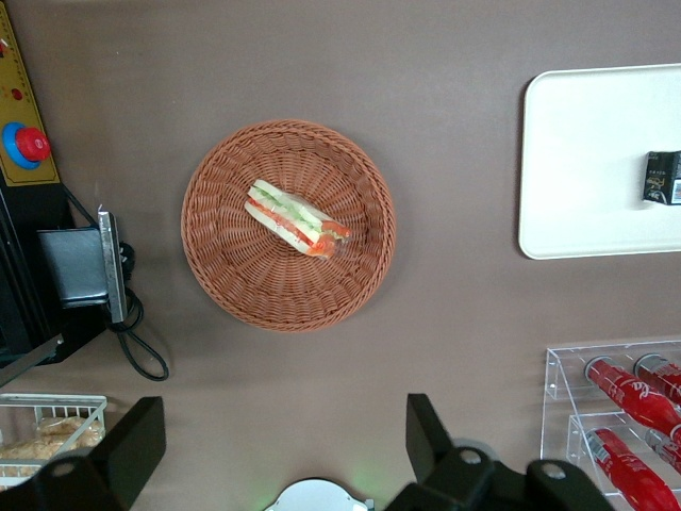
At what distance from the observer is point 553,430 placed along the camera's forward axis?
2.322ft

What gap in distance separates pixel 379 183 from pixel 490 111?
19.6 cm

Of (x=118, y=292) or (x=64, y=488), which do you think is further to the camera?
(x=118, y=292)

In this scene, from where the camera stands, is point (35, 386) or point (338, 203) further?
point (35, 386)

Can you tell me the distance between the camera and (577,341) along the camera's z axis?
26.28 inches

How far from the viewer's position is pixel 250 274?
62.4 cm

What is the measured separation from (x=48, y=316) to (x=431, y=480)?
584mm

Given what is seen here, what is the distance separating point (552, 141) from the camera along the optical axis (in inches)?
23.16

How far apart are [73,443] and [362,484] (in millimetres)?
483

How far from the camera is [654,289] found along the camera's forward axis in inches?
25.40

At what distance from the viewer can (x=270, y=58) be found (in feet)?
1.848

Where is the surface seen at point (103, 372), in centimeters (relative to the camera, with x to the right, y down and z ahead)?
(-39.7, 18.4, 68.0)

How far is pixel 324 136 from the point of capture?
1.748ft

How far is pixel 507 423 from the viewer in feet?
2.314

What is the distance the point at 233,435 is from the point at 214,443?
37 mm

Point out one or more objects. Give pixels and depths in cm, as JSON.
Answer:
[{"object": "small dark packet", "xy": [662, 177], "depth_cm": 57.1}, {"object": "sandwich", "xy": [296, 216], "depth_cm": 51.1}, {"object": "cream tray", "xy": [585, 160], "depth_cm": 59.5}, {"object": "round reddish-brown wicker basket", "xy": [246, 289], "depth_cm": 61.9}, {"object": "red button", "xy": [27, 144], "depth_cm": 51.8}]

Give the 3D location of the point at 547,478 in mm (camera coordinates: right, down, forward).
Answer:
(49, 53, 99)

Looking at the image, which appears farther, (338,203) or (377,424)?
(377,424)
